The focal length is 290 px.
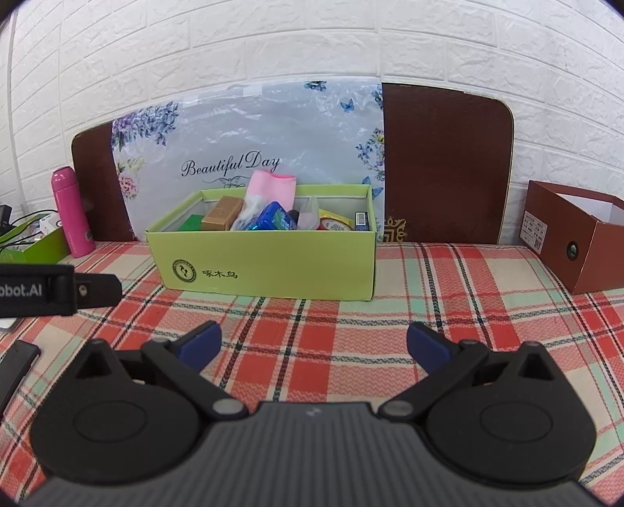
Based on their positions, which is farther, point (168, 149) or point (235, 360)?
point (168, 149)

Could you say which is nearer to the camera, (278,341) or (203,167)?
(278,341)

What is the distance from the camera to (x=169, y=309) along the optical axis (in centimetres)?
32.6

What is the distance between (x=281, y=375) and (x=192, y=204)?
0.309 meters

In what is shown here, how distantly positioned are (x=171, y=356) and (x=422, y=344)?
9.3 cm

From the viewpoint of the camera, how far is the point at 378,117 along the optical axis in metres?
0.371

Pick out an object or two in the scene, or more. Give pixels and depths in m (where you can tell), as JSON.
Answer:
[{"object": "light green cardboard box", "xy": [269, 265], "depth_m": 0.315}, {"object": "brown open box", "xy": [577, 250]}, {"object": "pink flask", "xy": [72, 213], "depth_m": 0.453}]

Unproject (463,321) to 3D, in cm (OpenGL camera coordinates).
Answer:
(16.6, -7.6, -28.2)

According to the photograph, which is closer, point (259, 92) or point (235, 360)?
point (235, 360)

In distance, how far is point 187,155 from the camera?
0.430 metres

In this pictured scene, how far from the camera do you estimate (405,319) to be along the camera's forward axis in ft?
0.972

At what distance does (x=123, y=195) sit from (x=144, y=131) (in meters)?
0.144

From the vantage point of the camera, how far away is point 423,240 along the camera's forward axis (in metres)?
0.449

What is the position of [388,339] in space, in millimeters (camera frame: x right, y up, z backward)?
(76, -87, -276)

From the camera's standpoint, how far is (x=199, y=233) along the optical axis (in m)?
0.307

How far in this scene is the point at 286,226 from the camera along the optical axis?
1.056ft

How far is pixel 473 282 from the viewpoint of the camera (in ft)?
1.090

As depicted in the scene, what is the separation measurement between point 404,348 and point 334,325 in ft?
0.251
